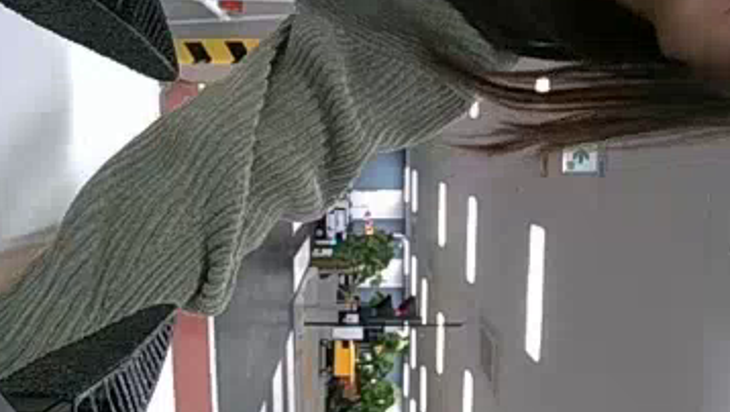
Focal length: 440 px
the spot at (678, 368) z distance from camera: 7.7 feet.
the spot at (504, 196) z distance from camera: 16.8 feet.
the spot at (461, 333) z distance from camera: 23.5 feet.
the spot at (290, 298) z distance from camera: 20.8 feet.
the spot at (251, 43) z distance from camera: 6.5 feet.
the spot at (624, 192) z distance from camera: 9.1 feet.
